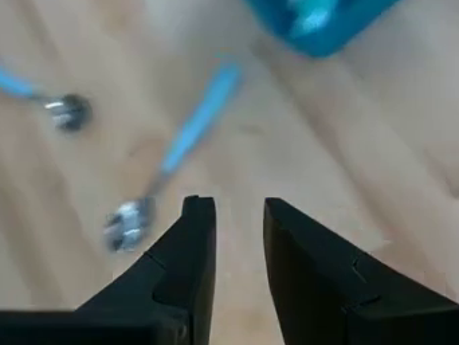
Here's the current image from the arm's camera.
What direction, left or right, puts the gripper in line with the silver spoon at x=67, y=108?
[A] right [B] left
B
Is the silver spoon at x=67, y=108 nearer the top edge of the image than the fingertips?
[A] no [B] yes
B
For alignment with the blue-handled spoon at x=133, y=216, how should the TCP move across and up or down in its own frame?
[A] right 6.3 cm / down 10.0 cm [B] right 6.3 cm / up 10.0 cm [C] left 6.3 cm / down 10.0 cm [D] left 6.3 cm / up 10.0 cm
C
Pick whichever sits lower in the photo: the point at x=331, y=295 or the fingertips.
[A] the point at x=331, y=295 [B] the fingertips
A
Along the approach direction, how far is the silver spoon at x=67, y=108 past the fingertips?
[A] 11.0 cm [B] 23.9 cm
B
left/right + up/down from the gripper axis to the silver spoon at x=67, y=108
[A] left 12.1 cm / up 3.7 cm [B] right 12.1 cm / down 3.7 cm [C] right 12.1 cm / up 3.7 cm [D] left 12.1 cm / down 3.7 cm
D
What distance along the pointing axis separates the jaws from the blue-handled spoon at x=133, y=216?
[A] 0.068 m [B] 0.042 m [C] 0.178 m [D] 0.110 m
C
